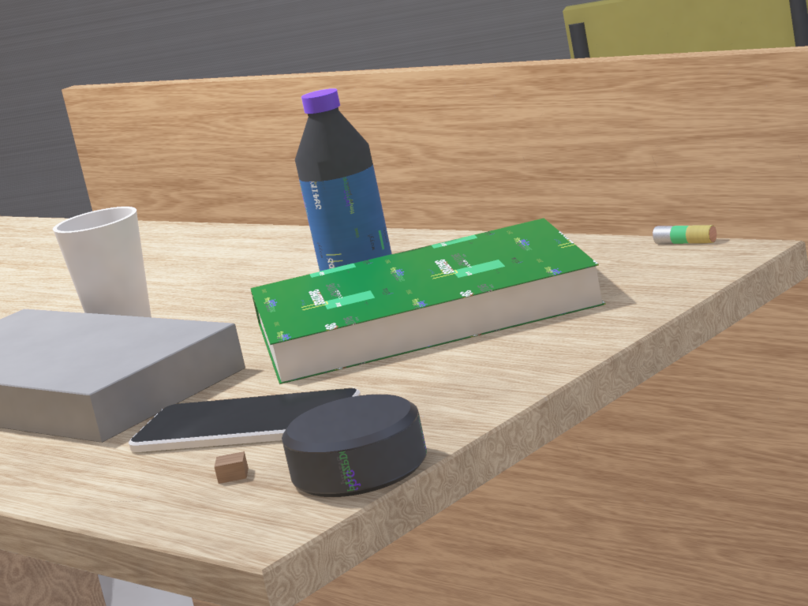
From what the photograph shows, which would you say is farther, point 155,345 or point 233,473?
point 155,345

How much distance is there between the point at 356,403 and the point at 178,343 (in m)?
0.245

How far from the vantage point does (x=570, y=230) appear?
5.989 ft

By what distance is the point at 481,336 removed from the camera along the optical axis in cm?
131.9

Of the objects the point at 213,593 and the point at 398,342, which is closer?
the point at 213,593

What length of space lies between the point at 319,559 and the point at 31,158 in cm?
307.1

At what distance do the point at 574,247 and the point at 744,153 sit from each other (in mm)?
340

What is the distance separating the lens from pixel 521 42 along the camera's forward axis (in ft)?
11.876

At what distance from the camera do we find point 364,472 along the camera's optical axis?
1.067m

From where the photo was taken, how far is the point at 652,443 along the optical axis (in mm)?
1849

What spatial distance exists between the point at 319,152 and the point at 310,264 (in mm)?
173

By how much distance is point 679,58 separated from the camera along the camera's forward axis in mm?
1666

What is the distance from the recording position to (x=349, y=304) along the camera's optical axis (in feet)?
4.445

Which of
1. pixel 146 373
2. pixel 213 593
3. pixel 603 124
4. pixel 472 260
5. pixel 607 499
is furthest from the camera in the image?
pixel 607 499

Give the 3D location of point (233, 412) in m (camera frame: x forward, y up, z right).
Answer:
(1.242, -0.075, -0.117)

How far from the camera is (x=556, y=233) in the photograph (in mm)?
1431

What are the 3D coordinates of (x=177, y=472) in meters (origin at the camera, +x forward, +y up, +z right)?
(1.174, -0.110, -0.147)
